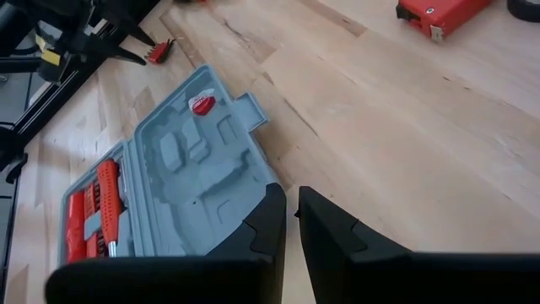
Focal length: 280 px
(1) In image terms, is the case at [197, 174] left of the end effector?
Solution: Yes.
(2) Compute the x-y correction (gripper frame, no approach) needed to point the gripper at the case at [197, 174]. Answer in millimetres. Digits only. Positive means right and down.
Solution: -76, 53
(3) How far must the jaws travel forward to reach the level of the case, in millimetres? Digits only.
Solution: 135
